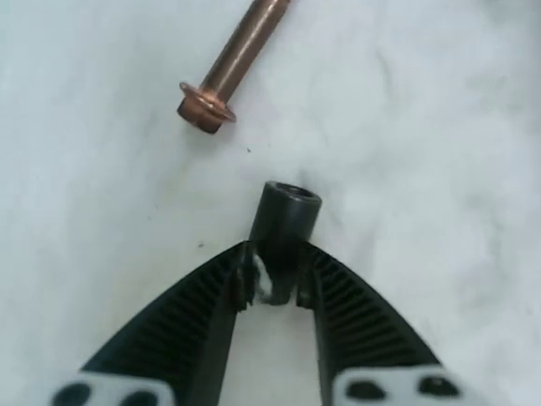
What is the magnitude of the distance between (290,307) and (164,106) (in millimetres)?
75

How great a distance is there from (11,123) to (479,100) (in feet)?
0.53

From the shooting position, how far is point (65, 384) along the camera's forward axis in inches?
3.03

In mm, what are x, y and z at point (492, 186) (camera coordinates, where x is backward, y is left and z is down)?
(-110, -58, -4)

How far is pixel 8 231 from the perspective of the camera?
0.549 ft

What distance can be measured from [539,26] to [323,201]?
70 millimetres

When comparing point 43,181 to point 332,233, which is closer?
point 332,233

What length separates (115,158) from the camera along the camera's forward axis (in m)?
0.15

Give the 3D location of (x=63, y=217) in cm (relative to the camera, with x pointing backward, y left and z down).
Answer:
(-15.7, 7.6, 0.5)

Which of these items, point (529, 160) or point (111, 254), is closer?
point (529, 160)

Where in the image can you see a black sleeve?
(287, 217)

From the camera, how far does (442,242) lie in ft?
0.38

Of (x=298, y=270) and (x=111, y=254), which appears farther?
(x=111, y=254)

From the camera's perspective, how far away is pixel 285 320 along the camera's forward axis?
13.0cm

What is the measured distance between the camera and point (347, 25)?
119 millimetres

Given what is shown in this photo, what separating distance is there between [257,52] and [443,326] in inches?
3.73

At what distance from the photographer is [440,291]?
0.12 m

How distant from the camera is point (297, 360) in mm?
130
